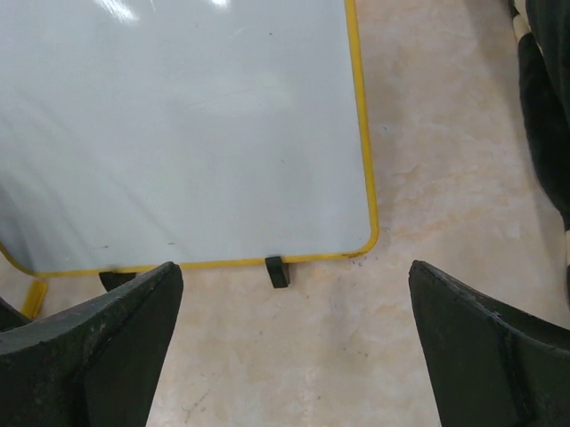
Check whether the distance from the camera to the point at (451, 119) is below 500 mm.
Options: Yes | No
Yes
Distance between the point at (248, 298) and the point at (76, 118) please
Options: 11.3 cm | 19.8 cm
19.8 cm
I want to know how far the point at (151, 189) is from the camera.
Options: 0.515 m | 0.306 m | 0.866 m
0.306 m
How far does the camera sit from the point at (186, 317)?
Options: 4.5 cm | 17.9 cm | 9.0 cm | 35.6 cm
35.6 cm
